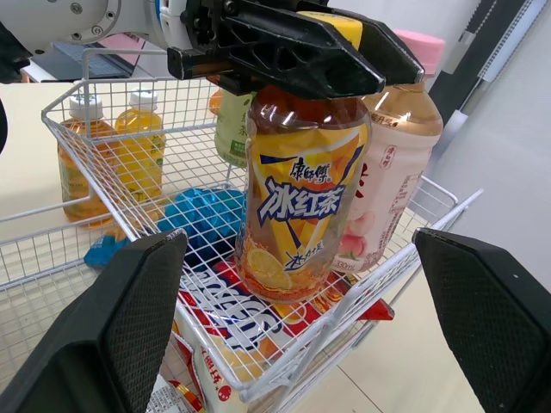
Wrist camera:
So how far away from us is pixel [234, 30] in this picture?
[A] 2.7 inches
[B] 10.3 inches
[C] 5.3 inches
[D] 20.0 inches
C
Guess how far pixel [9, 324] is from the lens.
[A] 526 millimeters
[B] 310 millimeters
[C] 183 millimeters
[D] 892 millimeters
B
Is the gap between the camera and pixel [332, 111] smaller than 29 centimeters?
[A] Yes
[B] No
A
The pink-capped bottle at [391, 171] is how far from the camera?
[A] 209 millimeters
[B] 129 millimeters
A
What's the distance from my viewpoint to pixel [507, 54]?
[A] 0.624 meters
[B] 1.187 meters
A
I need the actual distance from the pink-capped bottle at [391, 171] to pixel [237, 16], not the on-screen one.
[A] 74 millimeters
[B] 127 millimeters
B
